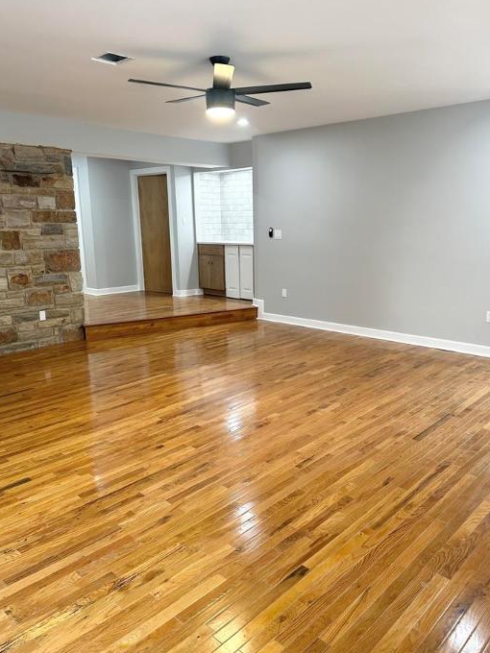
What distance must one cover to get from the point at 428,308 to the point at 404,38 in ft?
9.62

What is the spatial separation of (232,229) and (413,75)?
4808mm

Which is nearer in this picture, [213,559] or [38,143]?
[213,559]

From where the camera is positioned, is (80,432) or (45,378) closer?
(80,432)

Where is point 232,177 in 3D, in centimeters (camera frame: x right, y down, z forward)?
(-22, -255, 802)

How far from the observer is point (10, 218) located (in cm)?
509

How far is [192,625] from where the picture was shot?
5.40 feet

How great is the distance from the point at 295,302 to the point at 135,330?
7.03 feet

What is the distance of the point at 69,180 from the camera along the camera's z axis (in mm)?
5479

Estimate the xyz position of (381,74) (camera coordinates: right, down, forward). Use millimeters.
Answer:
(1067, -1964, 3632)

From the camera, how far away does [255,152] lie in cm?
647

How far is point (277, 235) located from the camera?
6.45 meters

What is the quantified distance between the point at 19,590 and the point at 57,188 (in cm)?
459

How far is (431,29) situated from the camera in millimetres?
2782

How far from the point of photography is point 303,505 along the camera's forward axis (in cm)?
233

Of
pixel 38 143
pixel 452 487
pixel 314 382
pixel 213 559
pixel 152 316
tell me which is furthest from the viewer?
pixel 152 316

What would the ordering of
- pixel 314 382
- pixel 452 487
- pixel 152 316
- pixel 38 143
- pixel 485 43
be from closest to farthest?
pixel 452 487, pixel 485 43, pixel 314 382, pixel 38 143, pixel 152 316

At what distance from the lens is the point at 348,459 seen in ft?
9.09

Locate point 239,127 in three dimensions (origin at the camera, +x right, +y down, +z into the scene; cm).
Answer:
(-6, -245, 576)

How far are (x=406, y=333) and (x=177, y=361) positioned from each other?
2.61m

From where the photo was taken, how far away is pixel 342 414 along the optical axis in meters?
3.41

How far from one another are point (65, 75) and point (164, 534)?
3.38m
